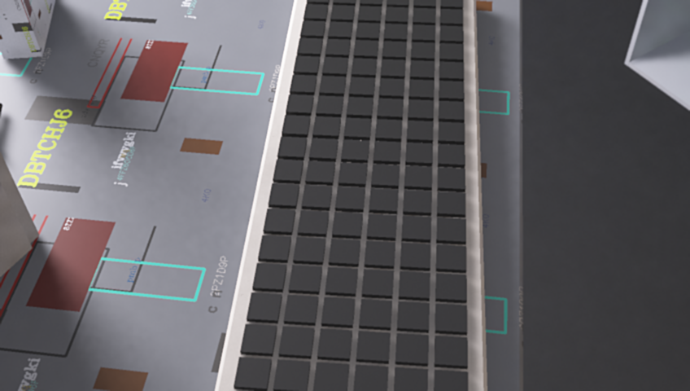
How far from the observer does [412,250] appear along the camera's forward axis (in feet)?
1.482

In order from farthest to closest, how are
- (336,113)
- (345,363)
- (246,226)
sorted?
1. (336,113)
2. (246,226)
3. (345,363)

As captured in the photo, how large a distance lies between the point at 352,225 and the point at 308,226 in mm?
24

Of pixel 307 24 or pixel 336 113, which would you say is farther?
pixel 307 24

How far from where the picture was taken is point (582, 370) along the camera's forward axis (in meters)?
1.255

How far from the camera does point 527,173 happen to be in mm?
1517

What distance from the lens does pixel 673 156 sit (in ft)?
5.045

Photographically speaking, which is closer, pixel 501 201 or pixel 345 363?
pixel 345 363

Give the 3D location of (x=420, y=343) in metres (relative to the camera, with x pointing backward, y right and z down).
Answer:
(-0.414, 0.037, 0.073)

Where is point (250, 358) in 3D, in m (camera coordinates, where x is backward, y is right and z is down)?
(-0.410, -0.046, 0.079)

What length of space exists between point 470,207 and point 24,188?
0.267 meters

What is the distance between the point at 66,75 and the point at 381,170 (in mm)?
239

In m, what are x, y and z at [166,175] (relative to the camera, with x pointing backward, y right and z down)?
(-0.514, -0.109, -0.012)

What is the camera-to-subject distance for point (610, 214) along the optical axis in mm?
1451

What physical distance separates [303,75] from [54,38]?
19.4 cm

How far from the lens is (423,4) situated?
595 millimetres

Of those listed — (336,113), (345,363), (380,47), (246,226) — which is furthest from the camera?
(380,47)

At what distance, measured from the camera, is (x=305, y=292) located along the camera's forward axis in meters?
0.437

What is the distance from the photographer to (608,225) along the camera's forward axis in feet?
4.710

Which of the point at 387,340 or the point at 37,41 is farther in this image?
the point at 37,41

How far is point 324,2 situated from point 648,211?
102.3 cm

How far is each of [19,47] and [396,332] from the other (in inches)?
13.52

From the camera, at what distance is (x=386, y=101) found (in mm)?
529
